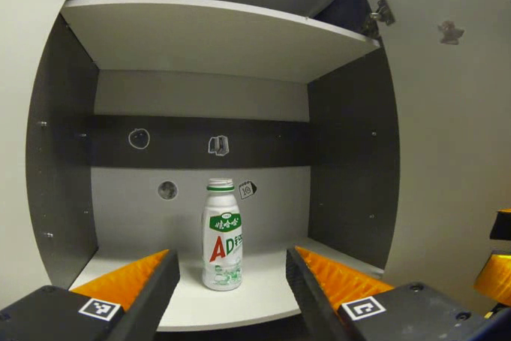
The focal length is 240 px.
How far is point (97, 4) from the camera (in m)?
0.23
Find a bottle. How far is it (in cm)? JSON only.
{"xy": [221, 220], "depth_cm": 30.9}
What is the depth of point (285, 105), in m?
0.55
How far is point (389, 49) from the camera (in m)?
0.30
